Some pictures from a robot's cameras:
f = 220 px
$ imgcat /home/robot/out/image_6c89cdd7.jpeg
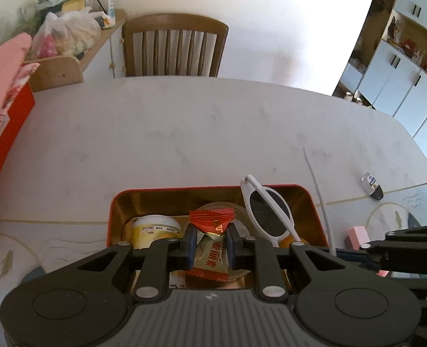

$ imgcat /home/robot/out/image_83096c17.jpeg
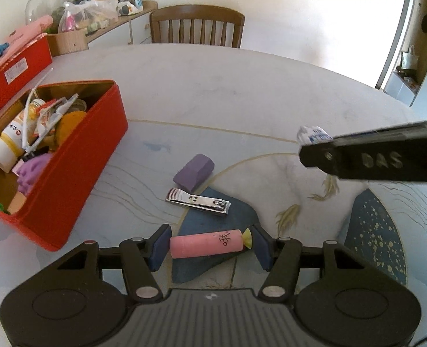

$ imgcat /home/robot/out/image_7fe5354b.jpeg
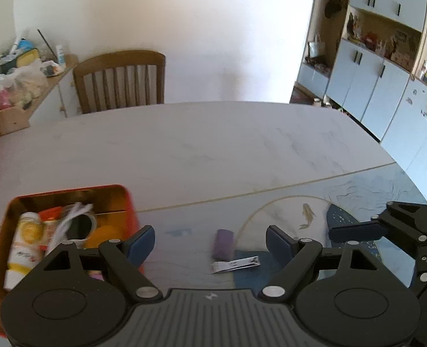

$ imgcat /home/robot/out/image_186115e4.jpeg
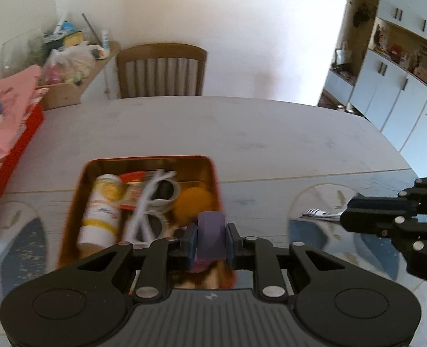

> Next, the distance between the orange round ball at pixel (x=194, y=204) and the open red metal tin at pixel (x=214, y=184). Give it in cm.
4.0 cm
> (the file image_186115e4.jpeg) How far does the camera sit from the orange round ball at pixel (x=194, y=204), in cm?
24.6 cm
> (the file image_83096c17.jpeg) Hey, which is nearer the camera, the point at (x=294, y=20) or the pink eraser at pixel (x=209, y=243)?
The pink eraser at pixel (x=209, y=243)
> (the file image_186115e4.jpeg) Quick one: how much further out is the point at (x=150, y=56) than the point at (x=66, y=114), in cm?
46.4 cm
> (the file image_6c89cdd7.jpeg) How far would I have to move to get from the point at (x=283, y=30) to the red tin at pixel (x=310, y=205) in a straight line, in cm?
106.9 cm
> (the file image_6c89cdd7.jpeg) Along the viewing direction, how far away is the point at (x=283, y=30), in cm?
88.6 cm
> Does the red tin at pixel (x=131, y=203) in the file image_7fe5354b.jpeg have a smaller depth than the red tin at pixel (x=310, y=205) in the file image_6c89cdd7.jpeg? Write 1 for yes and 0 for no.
0
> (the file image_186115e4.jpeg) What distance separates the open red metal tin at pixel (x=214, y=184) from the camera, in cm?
27.0 cm
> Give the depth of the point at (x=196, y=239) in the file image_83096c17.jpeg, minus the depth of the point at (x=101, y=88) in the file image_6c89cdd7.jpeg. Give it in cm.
-21.4 cm
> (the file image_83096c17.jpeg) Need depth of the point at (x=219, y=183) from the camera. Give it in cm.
20.5 cm
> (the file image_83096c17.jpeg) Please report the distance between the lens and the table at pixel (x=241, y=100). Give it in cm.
29.6 cm
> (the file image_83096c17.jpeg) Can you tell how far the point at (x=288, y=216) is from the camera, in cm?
18.6 cm
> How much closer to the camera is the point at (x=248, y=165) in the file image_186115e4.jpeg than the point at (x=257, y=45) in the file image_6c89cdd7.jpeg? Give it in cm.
56.4 cm
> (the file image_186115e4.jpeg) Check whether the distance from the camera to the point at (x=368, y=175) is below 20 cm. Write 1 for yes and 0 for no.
0
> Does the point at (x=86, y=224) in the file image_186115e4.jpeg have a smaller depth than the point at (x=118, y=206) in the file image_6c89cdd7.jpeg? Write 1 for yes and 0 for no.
0
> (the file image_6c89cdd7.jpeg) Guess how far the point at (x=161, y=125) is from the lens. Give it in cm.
31.2 cm
